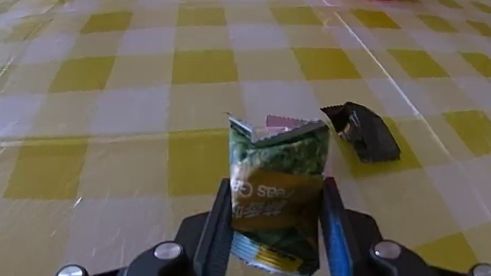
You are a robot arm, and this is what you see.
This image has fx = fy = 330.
**If the black snack packet located at x=363, y=132 and the green snack packet located at x=277, y=183 were packed into a tray keeping their left-to-right order from the photo, which end would the green snack packet located at x=277, y=183 go in, right or left?
a. right
b. left**
b

**Suppose the green snack packet located at x=277, y=183 gets packed so it sits right over the black snack packet located at x=363, y=132. In the photo, does the green snack packet located at x=277, y=183 move left or right?
a. right
b. left**
a

